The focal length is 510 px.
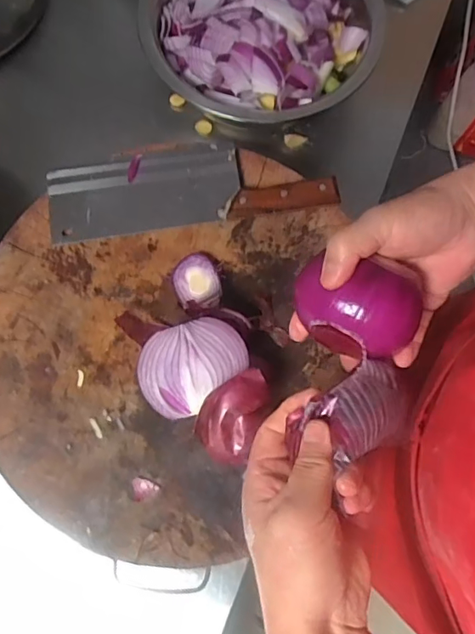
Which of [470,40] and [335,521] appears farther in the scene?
[470,40]

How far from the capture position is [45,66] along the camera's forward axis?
0.732 meters

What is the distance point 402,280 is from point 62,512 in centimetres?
36.7

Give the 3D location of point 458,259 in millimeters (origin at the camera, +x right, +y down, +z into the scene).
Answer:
(165, -43, 382)

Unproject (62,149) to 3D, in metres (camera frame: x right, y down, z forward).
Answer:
(-0.247, -0.237, 0.706)

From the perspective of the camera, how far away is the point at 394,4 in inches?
28.21

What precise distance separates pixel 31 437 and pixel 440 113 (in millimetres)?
980

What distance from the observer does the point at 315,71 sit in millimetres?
589

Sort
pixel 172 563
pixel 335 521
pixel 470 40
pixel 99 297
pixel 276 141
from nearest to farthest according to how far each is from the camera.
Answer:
pixel 335 521 < pixel 172 563 < pixel 99 297 < pixel 276 141 < pixel 470 40

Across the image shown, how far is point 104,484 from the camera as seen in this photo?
1.608 ft

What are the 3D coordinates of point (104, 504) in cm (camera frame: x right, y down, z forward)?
(-12.4, 17.4, 48.6)

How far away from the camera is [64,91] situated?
730mm

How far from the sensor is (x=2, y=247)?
0.533 m

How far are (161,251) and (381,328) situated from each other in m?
0.264

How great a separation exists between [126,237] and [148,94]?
29.3cm

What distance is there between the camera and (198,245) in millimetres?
544

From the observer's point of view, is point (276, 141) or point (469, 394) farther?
point (276, 141)

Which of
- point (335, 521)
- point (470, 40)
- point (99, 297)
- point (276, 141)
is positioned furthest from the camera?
point (470, 40)

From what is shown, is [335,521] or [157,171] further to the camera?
[157,171]

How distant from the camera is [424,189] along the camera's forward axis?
36.7 cm

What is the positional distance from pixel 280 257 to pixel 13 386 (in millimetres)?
300

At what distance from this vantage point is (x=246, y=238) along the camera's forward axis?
545 millimetres

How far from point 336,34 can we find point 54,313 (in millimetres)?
466
